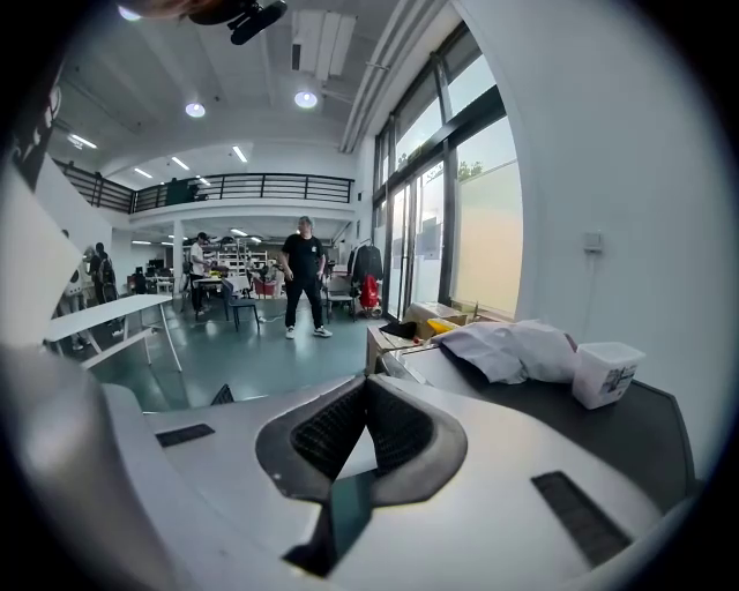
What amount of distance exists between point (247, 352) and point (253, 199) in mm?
4083

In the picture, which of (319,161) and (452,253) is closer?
(452,253)

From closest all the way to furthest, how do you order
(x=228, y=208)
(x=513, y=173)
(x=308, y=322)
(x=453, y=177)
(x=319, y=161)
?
1. (x=513, y=173)
2. (x=453, y=177)
3. (x=308, y=322)
4. (x=228, y=208)
5. (x=319, y=161)

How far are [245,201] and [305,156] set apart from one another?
221.5 cm

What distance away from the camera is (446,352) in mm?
393

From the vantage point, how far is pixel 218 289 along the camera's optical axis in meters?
4.139

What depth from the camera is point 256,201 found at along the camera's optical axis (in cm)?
386.4

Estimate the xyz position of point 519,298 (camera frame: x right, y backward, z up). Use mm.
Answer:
(829, -781, -47)

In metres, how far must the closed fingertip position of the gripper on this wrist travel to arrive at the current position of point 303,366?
1.800

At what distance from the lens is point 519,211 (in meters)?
0.986

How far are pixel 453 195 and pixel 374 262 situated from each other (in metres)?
1.824

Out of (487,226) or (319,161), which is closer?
(487,226)

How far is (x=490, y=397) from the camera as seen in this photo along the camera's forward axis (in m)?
0.229

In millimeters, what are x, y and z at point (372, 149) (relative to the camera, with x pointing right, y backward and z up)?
(120, -3797, 3629)

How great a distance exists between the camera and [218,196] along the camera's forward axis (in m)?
3.755

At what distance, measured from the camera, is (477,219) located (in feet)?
4.549

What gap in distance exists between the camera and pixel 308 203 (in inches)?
170.56

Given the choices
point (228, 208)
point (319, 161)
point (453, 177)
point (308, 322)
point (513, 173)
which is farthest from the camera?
point (319, 161)

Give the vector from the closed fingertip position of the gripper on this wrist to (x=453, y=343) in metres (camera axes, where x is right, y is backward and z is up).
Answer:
(0.208, -0.270, -0.073)

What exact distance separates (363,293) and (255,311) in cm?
177.6

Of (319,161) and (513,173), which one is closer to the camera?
(513,173)

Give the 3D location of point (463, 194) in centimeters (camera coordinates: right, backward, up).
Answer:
(97.2, -151.2, 96.7)

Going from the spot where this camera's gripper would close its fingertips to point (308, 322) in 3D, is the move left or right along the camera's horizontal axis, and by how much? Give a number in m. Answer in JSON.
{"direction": "left", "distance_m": 0.999}

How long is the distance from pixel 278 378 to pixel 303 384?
0.255 metres

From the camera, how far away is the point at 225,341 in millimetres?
1908

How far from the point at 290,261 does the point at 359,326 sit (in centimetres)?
147.9

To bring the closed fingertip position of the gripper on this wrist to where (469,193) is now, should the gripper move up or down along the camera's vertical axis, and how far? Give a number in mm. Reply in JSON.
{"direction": "up", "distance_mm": 998}
